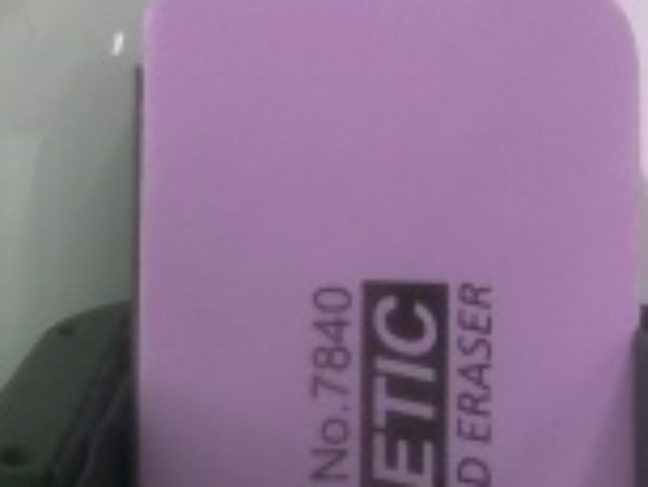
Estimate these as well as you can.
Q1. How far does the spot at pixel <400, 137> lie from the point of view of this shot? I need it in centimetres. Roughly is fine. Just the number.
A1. 8

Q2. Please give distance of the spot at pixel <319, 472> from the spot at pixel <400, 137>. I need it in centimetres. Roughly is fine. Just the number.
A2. 3

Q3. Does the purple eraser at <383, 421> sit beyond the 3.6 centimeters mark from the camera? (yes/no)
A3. Yes

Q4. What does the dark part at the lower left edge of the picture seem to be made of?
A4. It seems to be made of hard plastic.

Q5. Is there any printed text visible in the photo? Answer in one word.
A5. Yes

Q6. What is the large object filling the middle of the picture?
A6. A purple magnetic board eraser

